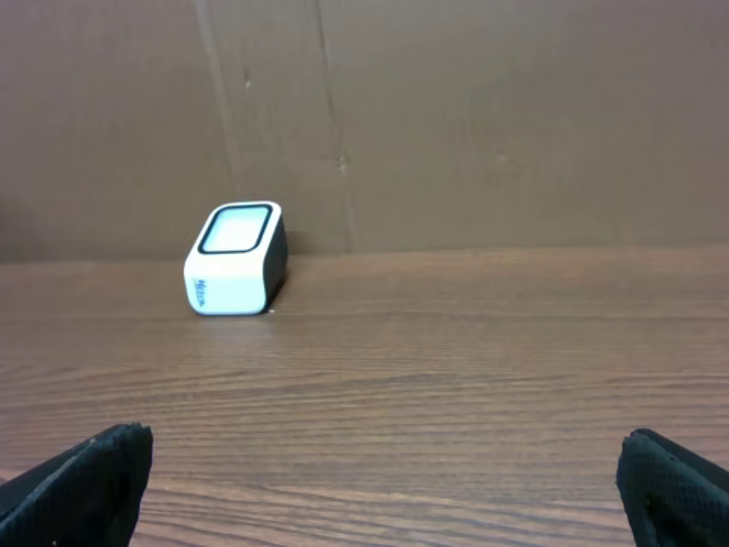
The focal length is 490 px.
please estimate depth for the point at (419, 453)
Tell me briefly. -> 33.0 centimetres or so.
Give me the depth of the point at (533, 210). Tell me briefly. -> Looks like 58.0 centimetres.
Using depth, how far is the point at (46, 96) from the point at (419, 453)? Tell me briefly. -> roughly 66.0 centimetres
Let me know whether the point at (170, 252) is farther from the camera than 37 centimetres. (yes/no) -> yes
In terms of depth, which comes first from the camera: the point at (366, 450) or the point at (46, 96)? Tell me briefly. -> Going with the point at (366, 450).
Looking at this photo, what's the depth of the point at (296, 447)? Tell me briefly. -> Roughly 35.1 centimetres from the viewpoint.
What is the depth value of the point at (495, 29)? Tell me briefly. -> 50.8 centimetres from the camera.
